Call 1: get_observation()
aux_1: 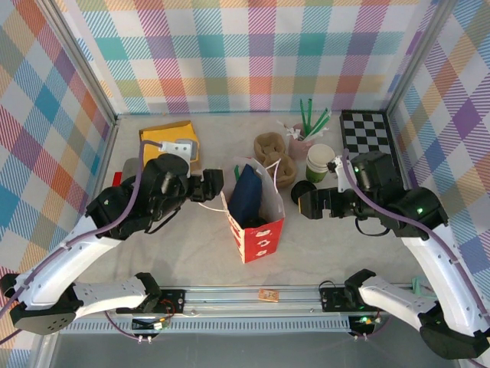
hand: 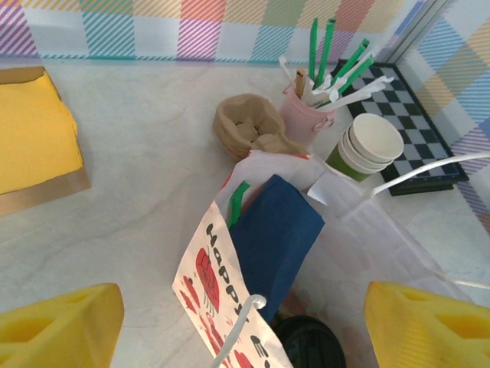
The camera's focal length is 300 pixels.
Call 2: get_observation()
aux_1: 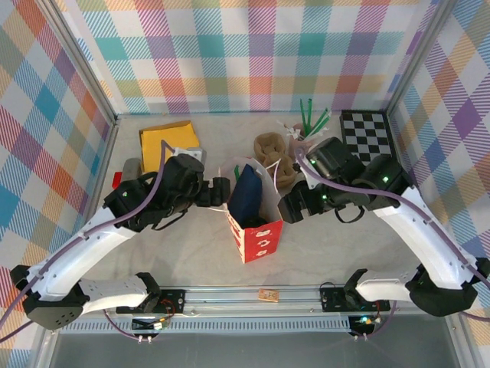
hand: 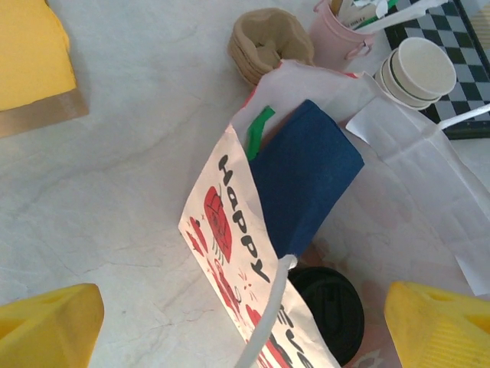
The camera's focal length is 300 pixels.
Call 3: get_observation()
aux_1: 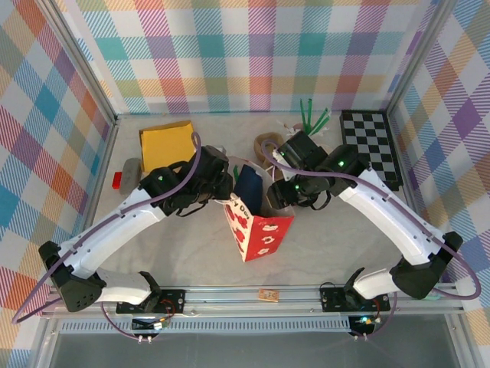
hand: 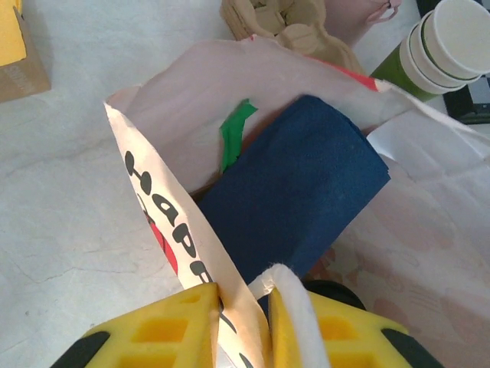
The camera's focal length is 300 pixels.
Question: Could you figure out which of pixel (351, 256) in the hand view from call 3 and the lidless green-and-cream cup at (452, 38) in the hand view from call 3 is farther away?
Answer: the lidless green-and-cream cup at (452, 38) in the hand view from call 3

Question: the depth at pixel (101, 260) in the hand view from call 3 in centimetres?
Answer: about 31.0 cm

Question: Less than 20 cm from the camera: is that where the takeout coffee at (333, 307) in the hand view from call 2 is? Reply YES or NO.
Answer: NO

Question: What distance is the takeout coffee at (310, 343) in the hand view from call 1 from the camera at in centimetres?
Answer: about 30.1 cm

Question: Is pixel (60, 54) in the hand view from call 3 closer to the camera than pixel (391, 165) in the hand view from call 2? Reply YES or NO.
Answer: NO

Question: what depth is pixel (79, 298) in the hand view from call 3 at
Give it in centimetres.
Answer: about 29.8 cm

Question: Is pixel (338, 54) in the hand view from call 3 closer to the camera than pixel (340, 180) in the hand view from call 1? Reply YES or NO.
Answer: NO

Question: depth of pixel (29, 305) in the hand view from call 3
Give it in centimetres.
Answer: about 28.7 cm

